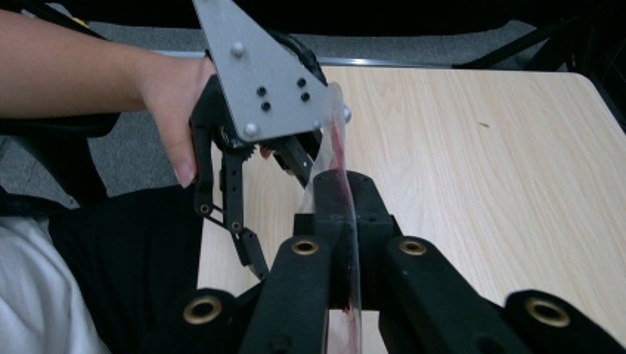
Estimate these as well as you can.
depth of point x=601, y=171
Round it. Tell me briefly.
Approximately 43 cm.

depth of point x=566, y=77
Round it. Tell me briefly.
Approximately 52 cm.

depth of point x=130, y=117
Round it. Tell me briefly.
Approximately 114 cm.

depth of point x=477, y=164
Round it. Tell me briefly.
Approximately 42 cm.

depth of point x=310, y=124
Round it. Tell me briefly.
Approximately 16 cm.

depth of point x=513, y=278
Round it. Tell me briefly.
Approximately 35 cm.

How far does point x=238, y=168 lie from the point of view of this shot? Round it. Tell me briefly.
21 cm, roughly.

